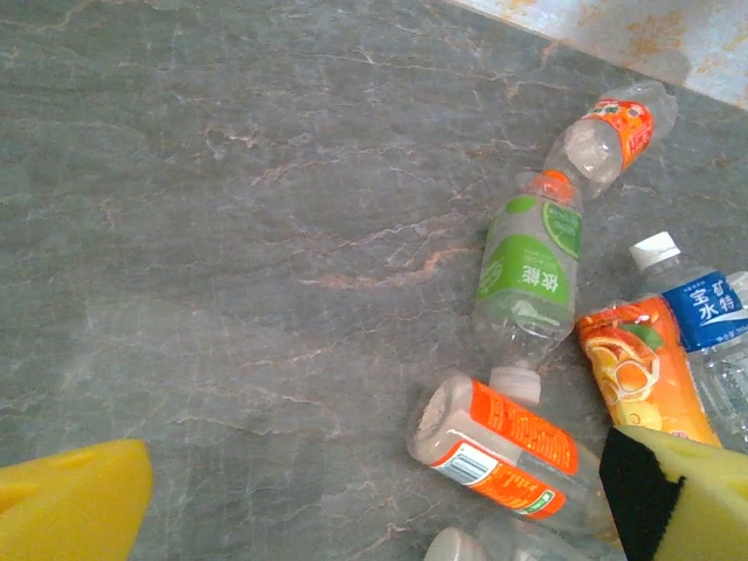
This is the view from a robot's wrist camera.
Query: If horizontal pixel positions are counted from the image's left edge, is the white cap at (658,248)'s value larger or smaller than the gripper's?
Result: larger
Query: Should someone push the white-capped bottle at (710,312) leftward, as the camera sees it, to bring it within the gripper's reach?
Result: yes
